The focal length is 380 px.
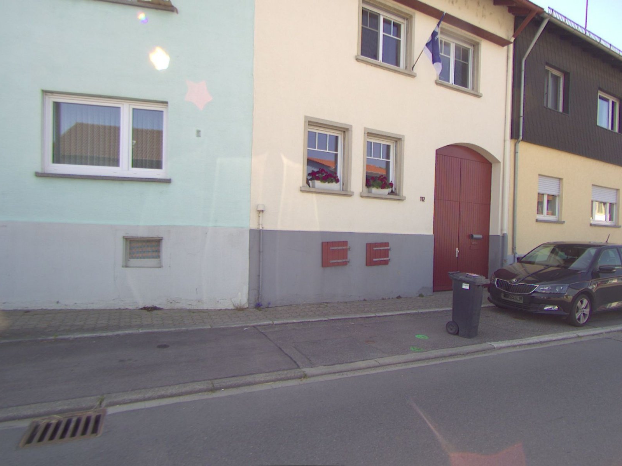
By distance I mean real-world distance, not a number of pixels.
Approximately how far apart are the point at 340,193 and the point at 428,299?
9.17 ft

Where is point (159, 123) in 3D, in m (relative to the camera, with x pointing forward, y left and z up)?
(6.75, 2.68, 1.87)

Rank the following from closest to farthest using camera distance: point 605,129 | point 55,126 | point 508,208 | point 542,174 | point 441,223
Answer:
point 55,126, point 441,223, point 508,208, point 542,174, point 605,129

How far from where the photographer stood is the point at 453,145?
33.3ft

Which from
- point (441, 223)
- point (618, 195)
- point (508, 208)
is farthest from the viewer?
point (618, 195)

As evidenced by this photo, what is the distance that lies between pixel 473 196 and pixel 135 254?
869 cm

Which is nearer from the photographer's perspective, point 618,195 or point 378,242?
point 378,242

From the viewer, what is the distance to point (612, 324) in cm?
699

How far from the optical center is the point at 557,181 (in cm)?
1252

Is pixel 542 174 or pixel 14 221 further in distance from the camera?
pixel 542 174

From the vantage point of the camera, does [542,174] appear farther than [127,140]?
Yes

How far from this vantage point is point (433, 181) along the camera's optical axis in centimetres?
984

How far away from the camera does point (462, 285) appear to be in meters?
5.88

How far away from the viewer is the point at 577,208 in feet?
43.1

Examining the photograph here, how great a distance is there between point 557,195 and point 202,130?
11.4 meters

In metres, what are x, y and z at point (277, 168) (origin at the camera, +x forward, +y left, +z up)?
(7.28, 0.64, 1.18)

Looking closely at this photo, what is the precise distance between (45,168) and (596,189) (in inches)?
655

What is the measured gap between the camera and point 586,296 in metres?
7.20

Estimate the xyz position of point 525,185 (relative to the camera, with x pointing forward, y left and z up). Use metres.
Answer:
(11.43, -6.33, 1.36)

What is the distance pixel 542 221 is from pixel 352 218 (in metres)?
7.32

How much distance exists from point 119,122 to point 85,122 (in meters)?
0.84

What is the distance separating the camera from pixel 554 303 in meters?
6.98

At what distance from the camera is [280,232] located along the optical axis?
7.29m
